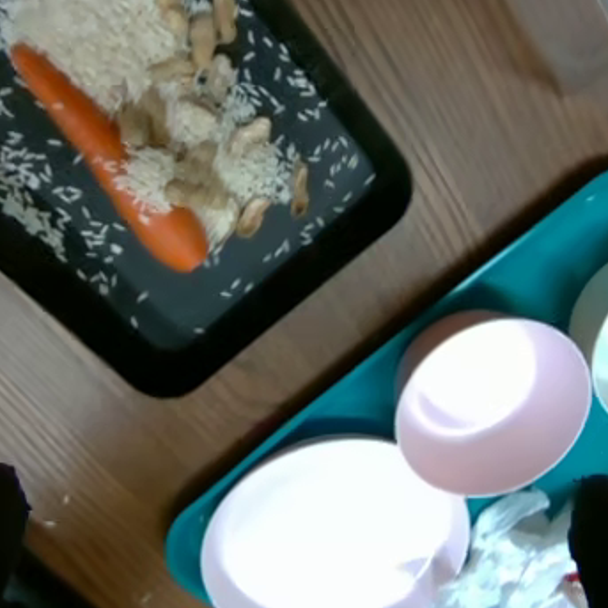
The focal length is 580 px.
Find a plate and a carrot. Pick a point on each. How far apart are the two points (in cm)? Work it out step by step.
Plate: at (334, 530), depth ≈ 41.0 cm
Carrot: at (114, 149), depth ≈ 28.0 cm
Difference across the image ≈ 26.6 cm
Depth difference = 41.0 − 28.0 = 13.0 cm
Straight-line distance = √(difference across the image² + depth difference²) = √(26.6² + 13.0²) = 29.6 cm
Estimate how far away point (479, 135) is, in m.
0.328
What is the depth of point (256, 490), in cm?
38.5
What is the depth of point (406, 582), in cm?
43.3
